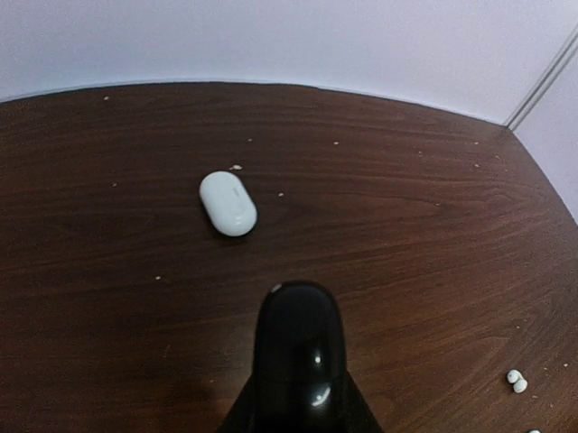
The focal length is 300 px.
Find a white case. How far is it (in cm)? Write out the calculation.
Position in the image: (228, 203)
Edges: (208, 216), (247, 192)
Apparent size = sqrt((247 - 208)^2 + (216 - 192)^2) = 46 px
Actual size: about 4.0 cm
Distance = focal length * actual size / apparent size = 300 * 4.0 / 46 = 26.1 cm
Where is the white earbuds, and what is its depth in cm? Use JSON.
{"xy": [517, 382], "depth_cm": 23.9}
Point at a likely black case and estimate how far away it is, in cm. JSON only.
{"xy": [298, 361], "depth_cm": 6.7}
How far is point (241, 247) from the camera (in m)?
0.259
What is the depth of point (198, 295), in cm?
22.6
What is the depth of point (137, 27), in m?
0.306
